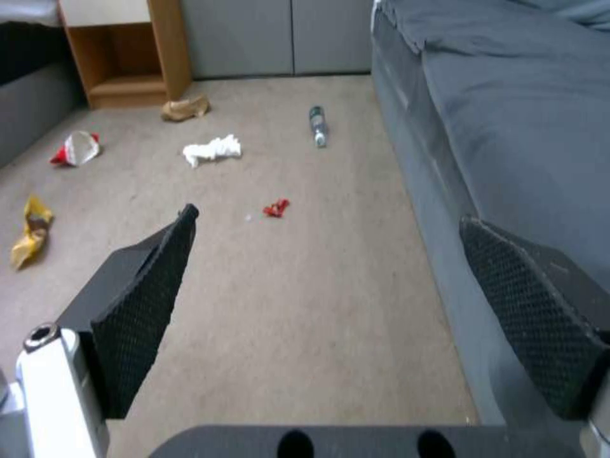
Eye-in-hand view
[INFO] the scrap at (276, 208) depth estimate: 84 centimetres.
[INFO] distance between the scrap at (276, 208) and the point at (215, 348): 36 centimetres.
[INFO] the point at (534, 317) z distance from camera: 9 centimetres.
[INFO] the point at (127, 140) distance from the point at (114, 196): 34 centimetres.
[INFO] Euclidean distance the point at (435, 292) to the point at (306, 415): 32 centimetres.
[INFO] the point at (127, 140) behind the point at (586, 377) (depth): 111 centimetres.
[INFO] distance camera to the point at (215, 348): 55 centimetres.
